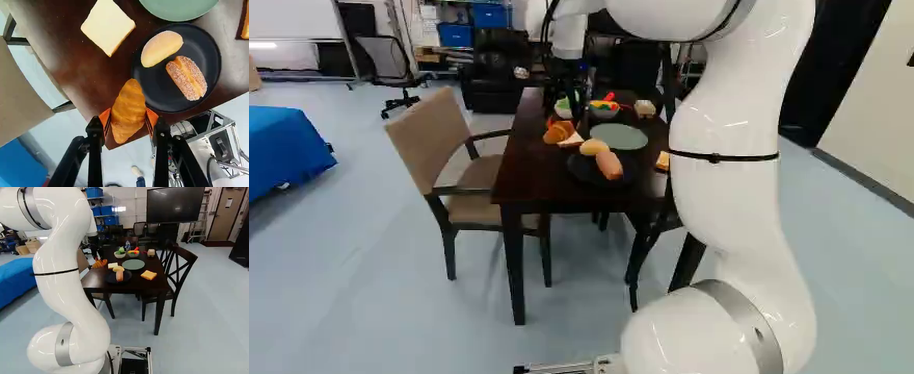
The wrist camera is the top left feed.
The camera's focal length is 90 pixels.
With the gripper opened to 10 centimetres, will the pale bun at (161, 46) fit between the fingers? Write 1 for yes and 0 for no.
1
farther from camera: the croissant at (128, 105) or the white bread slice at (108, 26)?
the white bread slice
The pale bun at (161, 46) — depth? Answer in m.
about 0.221 metres
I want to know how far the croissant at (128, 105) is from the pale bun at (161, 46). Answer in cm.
about 16.8 centimetres
